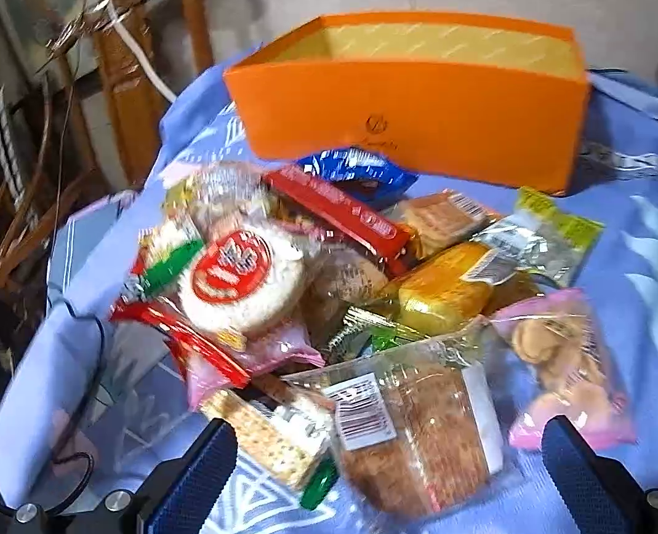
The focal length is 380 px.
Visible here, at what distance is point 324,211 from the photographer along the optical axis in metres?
0.241

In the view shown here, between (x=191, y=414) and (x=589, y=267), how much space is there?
0.304 metres

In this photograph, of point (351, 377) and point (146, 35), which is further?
point (146, 35)

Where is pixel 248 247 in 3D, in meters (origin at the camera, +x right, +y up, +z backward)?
(-0.046, 0.012, -0.216)

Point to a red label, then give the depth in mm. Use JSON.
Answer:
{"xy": [242, 279], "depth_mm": 205}

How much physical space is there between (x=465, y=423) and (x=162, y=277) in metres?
0.226

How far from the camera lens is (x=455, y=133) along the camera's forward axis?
294 mm

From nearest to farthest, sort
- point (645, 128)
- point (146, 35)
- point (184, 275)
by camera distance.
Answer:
point (184, 275) < point (645, 128) < point (146, 35)

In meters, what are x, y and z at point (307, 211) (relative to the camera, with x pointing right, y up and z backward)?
(-0.015, 0.037, -0.250)

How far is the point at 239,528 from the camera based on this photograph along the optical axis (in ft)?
0.568

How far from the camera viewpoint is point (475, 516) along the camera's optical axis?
153 millimetres

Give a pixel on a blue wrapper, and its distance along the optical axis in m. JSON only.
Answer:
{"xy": [356, 171], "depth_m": 0.276}

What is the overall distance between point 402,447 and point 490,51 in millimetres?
465

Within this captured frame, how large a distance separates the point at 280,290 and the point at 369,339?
0.193 ft

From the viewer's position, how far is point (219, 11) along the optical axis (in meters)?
0.639

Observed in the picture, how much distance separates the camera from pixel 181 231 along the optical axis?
0.872 feet

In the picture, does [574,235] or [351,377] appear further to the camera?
[574,235]

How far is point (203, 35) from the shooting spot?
0.529 meters

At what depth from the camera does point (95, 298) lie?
1.152 ft
